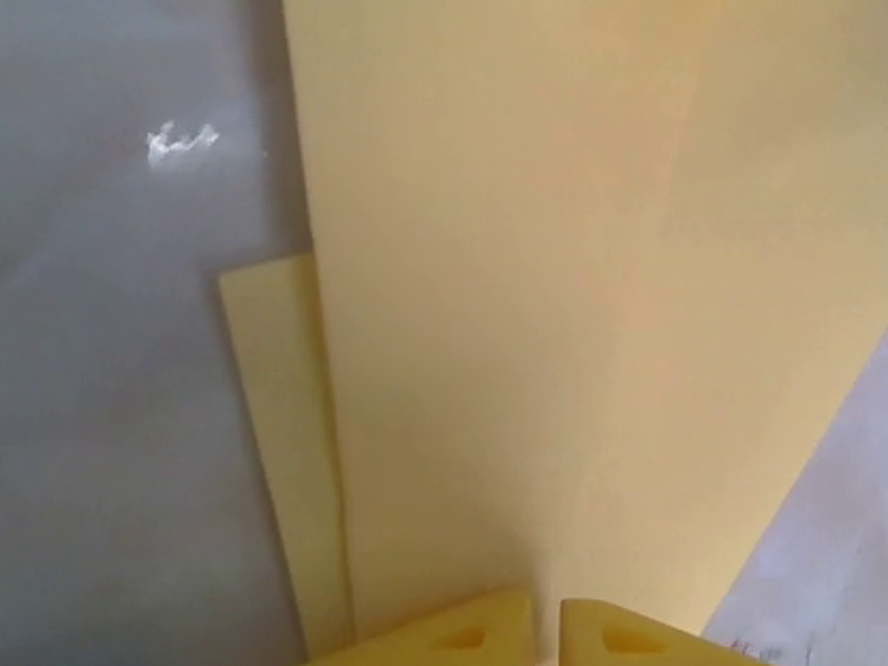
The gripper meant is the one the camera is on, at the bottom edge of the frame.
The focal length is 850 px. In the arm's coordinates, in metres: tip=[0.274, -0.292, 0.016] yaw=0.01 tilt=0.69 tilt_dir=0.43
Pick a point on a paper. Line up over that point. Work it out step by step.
Paper: pixel (598, 236)
Going straight down, the gripper lands at: (530, 623)
Error right in the image ≈ 0.007 m
Error up in the image ≈ 0.044 m
Image right, in the arm's axes = (cos(yaw), sin(yaw)) = (cos(0.01), sin(0.01)) = (1.000, 0.010)
Image up, in the arm's axes = (-sin(yaw), cos(yaw)) = (-0.010, 1.000)
Move = error right * image right + error up * image up = 0.007 * (1.000, 0.010) + 0.044 * (-0.010, 1.000) = (0.007, 0.044) m
New position = tip + move = (0.274, -0.292) + (0.007, 0.044) = (0.281, -0.248) m
Length of the move = sqrt(0.007^2 + 0.044^2) = 0.045 m
Already lined up (within 0.02 m)? 0.045 >= 0.02, so no
